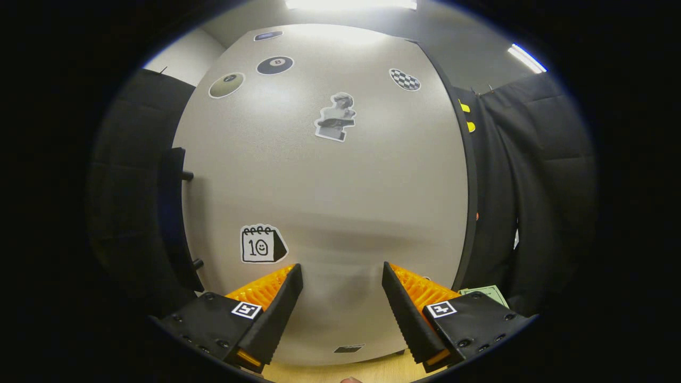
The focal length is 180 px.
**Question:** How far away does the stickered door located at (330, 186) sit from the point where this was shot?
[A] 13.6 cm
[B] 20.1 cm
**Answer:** [A]

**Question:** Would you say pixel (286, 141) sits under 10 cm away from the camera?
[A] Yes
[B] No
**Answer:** [B]

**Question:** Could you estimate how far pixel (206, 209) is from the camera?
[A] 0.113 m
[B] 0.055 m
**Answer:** [A]

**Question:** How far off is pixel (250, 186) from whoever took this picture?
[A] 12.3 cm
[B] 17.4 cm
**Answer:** [A]

